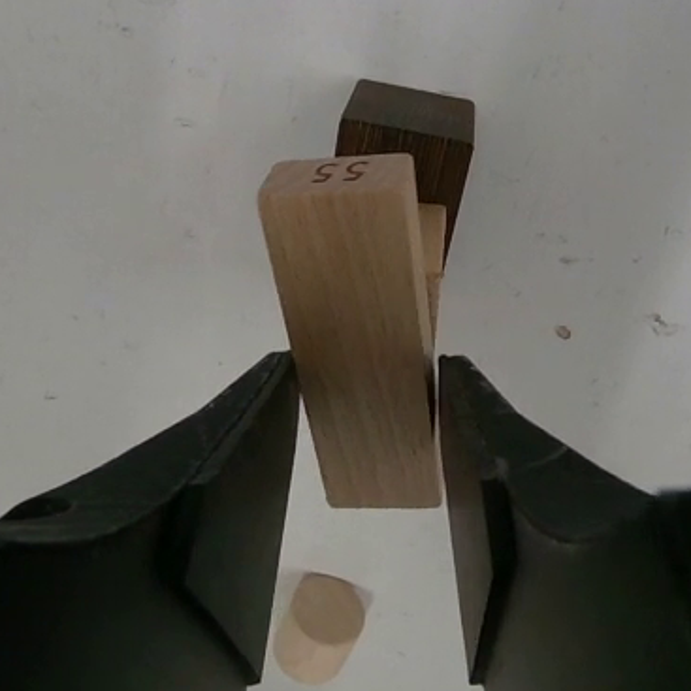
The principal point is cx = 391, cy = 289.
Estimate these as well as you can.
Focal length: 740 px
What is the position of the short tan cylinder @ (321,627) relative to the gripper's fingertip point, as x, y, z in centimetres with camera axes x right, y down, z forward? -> (-2.0, 10.9, 12.1)
